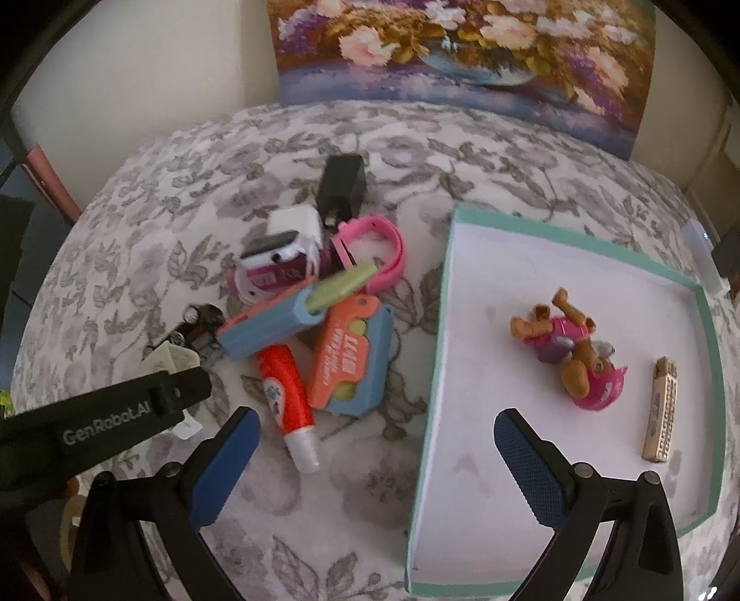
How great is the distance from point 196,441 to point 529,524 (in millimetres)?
221

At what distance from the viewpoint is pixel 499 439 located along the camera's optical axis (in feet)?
0.326

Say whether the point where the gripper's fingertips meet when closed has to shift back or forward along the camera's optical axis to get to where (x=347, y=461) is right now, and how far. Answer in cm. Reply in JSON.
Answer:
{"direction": "forward", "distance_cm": 2.0}

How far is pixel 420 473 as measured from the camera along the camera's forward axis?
11.6cm

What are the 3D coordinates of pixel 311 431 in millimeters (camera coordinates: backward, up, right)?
(-144, -58, -34)

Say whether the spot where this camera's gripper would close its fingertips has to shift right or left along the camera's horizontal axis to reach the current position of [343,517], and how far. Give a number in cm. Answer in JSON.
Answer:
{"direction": "left", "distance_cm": 1.9}

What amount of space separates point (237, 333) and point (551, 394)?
194mm

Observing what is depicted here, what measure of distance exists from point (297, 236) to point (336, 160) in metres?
0.087

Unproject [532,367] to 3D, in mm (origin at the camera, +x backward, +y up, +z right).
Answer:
(-159, -26, 100)

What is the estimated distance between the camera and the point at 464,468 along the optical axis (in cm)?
14.0

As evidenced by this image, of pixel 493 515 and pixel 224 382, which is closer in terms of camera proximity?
pixel 493 515

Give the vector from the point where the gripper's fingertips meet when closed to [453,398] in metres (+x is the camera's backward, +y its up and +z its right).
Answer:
(-0.028, -0.006, 0.045)

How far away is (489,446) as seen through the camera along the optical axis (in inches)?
5.66

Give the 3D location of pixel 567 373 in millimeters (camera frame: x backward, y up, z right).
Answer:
(-132, -27, 108)

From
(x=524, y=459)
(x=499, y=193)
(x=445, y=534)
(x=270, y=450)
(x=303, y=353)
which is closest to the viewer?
(x=524, y=459)

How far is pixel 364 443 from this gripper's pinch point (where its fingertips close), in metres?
0.039

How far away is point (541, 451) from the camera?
2.80 inches

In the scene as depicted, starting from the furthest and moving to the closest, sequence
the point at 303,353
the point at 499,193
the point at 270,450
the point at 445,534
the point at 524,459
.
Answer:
the point at 499,193 → the point at 303,353 → the point at 270,450 → the point at 445,534 → the point at 524,459

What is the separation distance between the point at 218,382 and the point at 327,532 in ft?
0.398

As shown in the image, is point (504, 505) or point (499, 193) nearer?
point (504, 505)

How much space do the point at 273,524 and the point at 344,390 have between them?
9.8 cm

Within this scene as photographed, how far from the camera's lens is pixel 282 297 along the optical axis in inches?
6.00

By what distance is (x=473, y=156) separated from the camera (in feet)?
0.834

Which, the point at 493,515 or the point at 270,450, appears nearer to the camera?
the point at 493,515

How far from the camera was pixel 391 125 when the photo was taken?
29.2 centimetres

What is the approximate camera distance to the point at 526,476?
0.076 m

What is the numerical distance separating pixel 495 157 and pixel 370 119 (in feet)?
0.562
